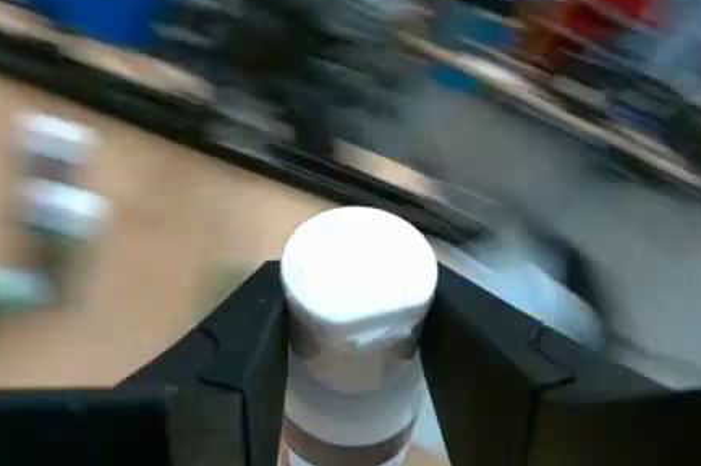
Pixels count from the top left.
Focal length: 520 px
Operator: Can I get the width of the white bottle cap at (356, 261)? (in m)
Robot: 0.023 m wide.
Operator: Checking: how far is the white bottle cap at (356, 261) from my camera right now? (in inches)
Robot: It's 3.4 in away.
